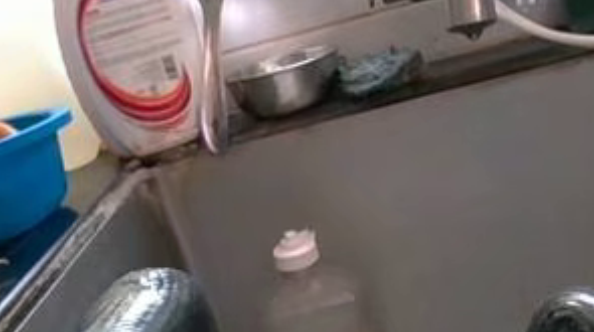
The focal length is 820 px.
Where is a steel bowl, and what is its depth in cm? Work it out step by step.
Pixel: (284, 85)
Opposite edges: (239, 100), (336, 67)
Apparent size = √((336 - 239)² + (100 - 67)²) = 102 px
Actual size ≈ 7.2 cm
Distance from the camera = focal length · actual size / apparent size = 820 · 7.2 / 102 = 57.9 cm
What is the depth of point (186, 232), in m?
0.590
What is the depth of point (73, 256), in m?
0.420
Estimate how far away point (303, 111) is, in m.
0.570
